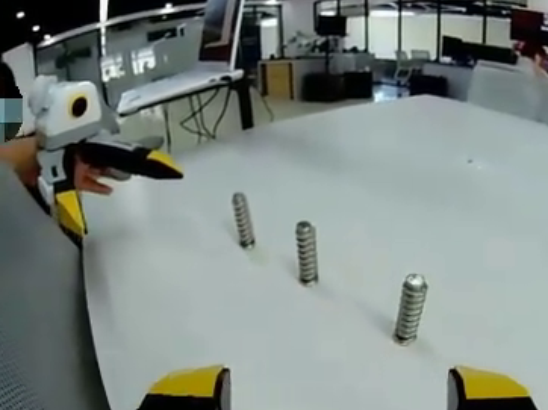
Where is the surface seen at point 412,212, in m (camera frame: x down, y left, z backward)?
(0.007, -0.165, -0.358)

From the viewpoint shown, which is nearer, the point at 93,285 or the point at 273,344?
the point at 273,344

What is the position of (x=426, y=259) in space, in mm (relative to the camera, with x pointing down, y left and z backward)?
(51, -144, -277)

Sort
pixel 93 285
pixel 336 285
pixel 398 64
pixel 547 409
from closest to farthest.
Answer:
pixel 547 409
pixel 336 285
pixel 93 285
pixel 398 64

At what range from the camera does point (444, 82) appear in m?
4.19

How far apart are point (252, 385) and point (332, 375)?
54mm

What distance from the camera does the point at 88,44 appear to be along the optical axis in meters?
5.07

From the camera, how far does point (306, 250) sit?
0.26 m

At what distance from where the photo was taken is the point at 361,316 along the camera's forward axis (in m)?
0.23

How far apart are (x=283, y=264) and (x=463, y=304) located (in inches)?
6.63

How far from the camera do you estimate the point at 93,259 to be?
0.35 metres

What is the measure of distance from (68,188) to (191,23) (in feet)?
21.65

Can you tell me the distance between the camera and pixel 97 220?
0.45m

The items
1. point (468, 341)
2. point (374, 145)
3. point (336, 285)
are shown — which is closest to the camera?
point (468, 341)

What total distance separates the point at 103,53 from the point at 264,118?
4.01 m

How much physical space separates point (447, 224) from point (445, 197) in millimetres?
73

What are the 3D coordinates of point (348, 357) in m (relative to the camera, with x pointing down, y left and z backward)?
(0.104, -0.049, -0.197)

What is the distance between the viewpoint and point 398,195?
39.9 centimetres

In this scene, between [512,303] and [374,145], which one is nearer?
[512,303]

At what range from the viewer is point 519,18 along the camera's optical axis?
2063 millimetres

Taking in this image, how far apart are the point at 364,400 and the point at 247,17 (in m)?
6.54

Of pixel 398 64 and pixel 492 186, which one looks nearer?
pixel 492 186

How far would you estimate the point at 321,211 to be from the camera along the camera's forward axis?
1.261 ft
